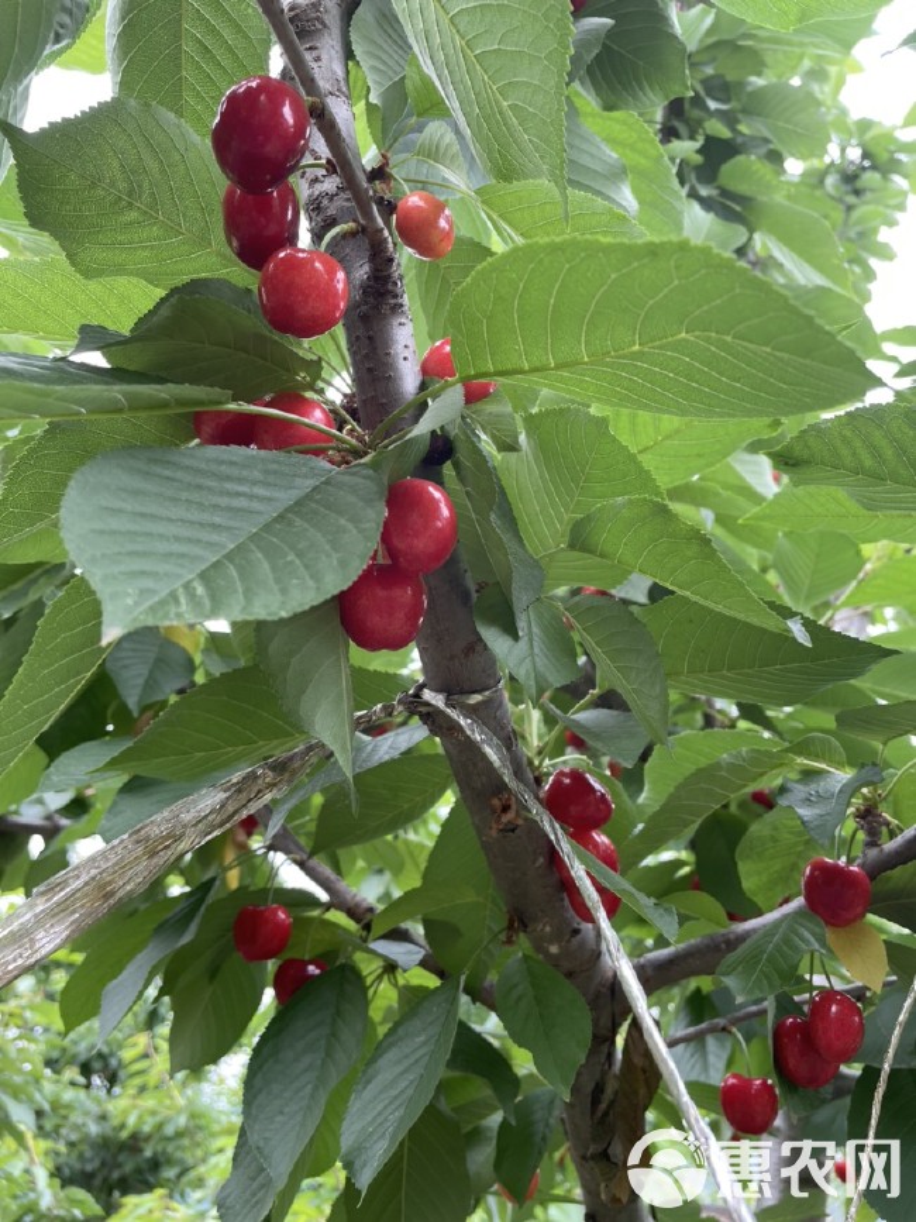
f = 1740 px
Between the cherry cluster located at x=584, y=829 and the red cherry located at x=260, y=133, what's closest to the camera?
the red cherry
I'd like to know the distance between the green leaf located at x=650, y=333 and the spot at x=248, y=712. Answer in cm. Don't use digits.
twenty centimetres
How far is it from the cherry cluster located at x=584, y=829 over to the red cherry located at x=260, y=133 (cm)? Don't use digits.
twenty-five centimetres
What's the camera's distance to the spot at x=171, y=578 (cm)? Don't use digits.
thirty-three centimetres
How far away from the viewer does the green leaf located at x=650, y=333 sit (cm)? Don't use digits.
thirty-seven centimetres
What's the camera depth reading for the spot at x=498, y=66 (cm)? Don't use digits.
forty centimetres
